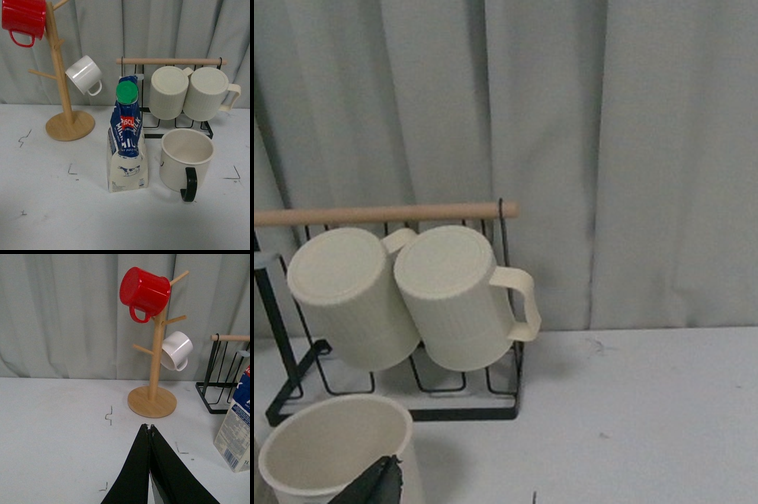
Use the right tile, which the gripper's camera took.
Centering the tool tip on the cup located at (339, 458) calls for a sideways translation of 174 millimetres left.
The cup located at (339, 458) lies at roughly 418 millimetres from the camera.
